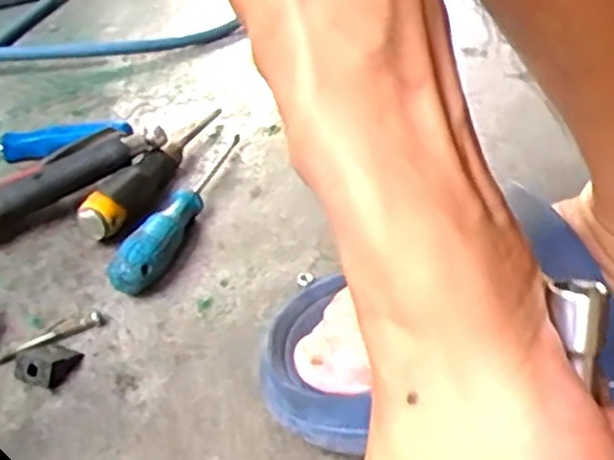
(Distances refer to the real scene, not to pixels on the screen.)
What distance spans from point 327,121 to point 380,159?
0.016 metres

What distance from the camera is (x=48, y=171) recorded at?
49.2 centimetres

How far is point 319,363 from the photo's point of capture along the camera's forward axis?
0.349m

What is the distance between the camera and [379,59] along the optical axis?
18.5 cm

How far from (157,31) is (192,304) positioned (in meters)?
0.495

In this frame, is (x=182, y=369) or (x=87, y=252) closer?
(x=182, y=369)

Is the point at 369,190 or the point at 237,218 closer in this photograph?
the point at 369,190

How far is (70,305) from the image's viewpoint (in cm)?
43.4

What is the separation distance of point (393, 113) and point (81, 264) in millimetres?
330

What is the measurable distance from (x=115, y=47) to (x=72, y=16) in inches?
6.50

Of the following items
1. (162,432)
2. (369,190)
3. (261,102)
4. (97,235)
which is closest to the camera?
(369,190)

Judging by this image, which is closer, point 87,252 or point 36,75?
point 87,252

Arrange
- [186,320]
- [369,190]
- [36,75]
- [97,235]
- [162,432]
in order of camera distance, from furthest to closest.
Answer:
[36,75]
[97,235]
[186,320]
[162,432]
[369,190]

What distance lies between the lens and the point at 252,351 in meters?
0.403

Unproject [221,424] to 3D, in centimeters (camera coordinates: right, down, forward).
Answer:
(-4.1, 9.4, 36.2)

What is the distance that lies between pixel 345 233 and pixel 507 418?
0.183 feet

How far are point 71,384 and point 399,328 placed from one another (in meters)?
0.253

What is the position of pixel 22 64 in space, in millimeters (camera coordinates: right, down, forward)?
(-282, -164, 722)

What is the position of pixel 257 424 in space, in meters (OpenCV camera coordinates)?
(-0.024, 0.093, 0.361)

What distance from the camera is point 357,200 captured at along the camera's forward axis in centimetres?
17.7

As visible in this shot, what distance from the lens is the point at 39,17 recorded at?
0.860 meters

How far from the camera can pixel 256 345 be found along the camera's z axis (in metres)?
0.405

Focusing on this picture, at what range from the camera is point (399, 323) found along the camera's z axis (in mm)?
179
